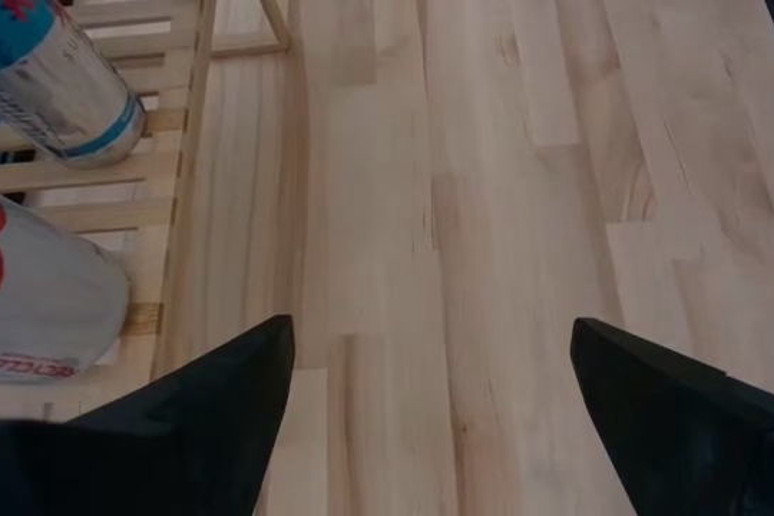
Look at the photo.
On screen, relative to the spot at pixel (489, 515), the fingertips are higher.
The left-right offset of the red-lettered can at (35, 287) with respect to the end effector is 13.3 cm left.
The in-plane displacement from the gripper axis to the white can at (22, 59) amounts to 15.6 cm left and 6.8 cm up.
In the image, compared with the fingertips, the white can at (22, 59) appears higher.
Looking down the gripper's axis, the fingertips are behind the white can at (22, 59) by 9.5 cm.
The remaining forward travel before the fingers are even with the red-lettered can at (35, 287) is 4.4 cm.
